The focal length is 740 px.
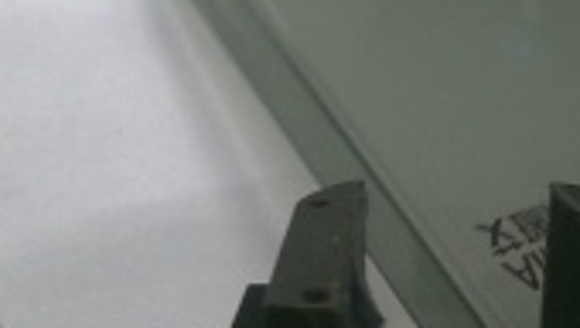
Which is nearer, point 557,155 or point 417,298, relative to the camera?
point 417,298

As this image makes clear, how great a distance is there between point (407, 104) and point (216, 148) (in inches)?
1.90

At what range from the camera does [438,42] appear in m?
0.18

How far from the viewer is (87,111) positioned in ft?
0.44

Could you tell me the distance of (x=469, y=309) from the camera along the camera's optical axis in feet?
0.33

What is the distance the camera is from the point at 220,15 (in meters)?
0.15

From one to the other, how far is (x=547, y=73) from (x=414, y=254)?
101 millimetres

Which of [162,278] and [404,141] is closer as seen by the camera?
[162,278]

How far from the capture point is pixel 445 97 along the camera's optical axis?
171 mm

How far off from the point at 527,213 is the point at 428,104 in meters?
0.03

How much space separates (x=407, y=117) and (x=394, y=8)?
37 mm

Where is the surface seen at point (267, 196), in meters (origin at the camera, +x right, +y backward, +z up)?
(-0.004, -0.136, -0.006)

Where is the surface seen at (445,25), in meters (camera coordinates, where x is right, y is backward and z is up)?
(0.040, -0.189, 0.035)

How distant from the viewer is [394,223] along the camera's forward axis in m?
0.12

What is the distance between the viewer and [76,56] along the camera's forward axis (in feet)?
0.46

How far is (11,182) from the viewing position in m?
0.12

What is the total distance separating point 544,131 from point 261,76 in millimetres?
73

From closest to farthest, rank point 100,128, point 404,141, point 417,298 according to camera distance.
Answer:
point 417,298 < point 100,128 < point 404,141

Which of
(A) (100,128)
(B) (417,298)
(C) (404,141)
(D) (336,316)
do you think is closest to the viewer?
(D) (336,316)

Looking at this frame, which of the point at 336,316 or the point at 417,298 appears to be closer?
the point at 336,316

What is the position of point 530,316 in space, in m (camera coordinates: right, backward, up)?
(0.044, -0.131, -0.028)

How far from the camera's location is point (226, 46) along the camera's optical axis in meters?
0.15
